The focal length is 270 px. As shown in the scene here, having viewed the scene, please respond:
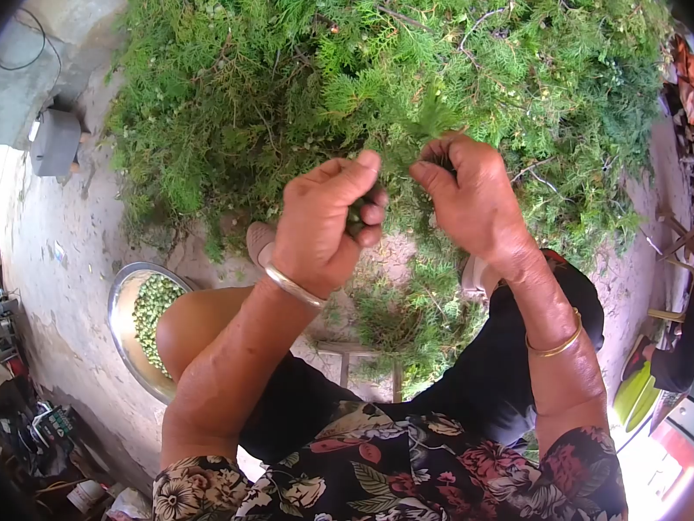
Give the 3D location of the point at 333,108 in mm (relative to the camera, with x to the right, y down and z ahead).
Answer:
(-23, -256, 398)

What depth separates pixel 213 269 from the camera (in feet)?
2.223

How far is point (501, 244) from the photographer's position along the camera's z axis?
16.0cm

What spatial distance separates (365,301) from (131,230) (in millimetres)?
803

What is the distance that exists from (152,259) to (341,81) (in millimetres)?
765

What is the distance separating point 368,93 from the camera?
38.0 cm

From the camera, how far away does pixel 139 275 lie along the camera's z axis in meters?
0.600

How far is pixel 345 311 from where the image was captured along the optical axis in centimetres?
68.5

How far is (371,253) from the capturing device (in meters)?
0.655

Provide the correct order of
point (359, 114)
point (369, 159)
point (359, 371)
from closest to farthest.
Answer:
point (369, 159) < point (359, 114) < point (359, 371)

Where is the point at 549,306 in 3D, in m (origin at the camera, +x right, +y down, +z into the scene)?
(0.158, 0.038, 0.163)

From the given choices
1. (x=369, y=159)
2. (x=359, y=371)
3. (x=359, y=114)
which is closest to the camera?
(x=369, y=159)

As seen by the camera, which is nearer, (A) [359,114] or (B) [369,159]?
(B) [369,159]

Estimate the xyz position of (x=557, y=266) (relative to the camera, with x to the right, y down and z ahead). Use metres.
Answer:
(0.278, 0.012, 0.272)

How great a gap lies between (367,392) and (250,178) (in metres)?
0.665

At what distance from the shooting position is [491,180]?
15.3cm

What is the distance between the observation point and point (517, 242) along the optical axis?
0.525 ft

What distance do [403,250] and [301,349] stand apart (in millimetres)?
387

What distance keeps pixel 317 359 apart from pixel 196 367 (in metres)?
0.534

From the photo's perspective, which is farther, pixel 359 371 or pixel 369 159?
pixel 359 371

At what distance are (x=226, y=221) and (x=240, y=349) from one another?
55.7 centimetres

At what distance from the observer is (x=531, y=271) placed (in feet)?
0.533
